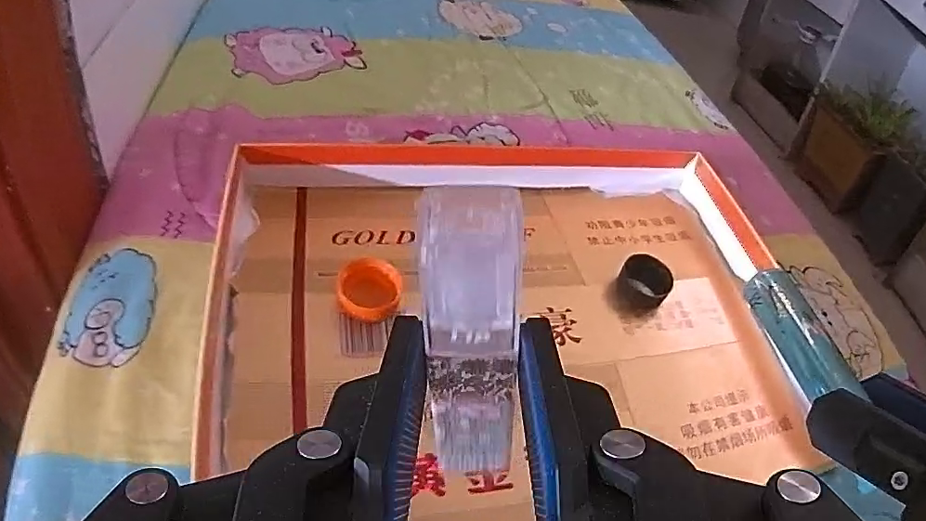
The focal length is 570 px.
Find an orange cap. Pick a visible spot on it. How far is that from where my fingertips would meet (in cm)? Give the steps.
Where the fingertips would meet: pixel (475, 334), depth ≈ 13.1 cm
Orange cap: pixel (371, 288), depth ≈ 26.8 cm
Ahead = object depth − fingertip depth = 26.8 − 13.1 = 13.7 cm
Right of the fingertips ≈ -5.0 cm
Down from the fingertips ≈ 1.5 cm
Distance = √(ahead² + right² + down²) = √(13.7² + (-5.0)² + 1.5²) = 14.7 cm
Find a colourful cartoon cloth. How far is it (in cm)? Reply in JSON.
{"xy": [298, 49], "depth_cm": 46.8}
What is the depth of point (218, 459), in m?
0.191
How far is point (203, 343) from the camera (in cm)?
20.6
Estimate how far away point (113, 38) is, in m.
0.312
